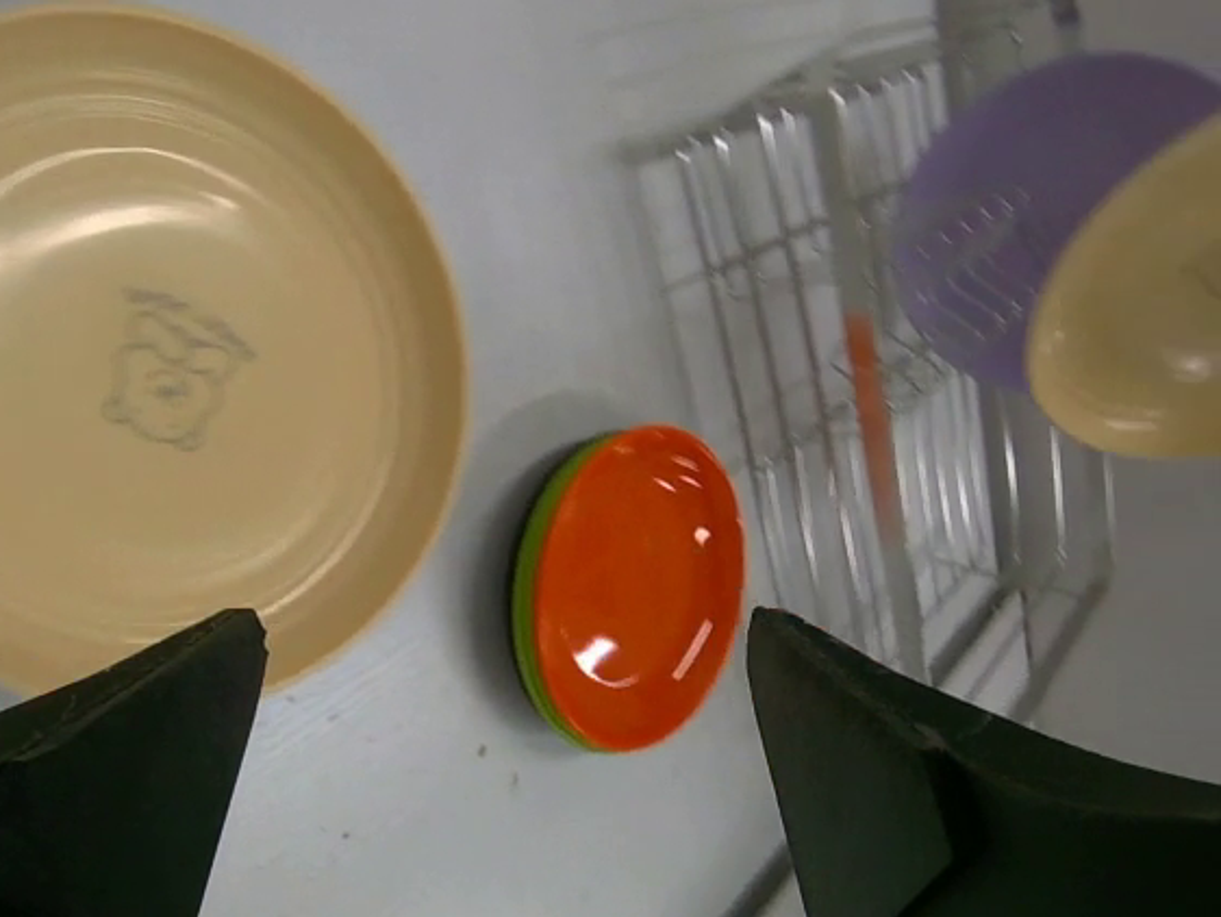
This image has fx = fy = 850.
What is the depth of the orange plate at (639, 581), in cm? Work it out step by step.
Actual size ≈ 15.0 cm
Edges: (638, 429), (638, 746)
Apparent size = 746 - 429 = 317 px
Distance from the camera = focal length · actual size / apparent size = 850 · 15.0 / 317 = 40.2 cm
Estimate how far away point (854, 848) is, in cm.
9.9
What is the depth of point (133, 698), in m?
0.10
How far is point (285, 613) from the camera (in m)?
0.29
